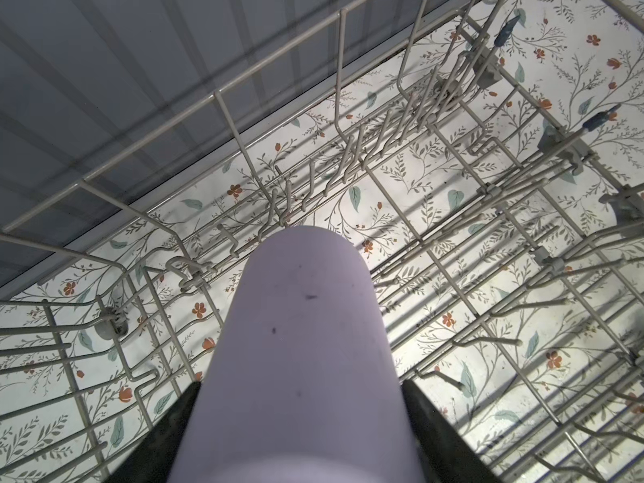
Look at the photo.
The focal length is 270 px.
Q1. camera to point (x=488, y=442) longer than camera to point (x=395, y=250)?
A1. nope

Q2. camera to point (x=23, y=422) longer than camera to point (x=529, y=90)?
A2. nope

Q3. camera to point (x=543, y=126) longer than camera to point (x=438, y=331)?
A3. yep

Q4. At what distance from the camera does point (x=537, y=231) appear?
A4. 33.2 cm

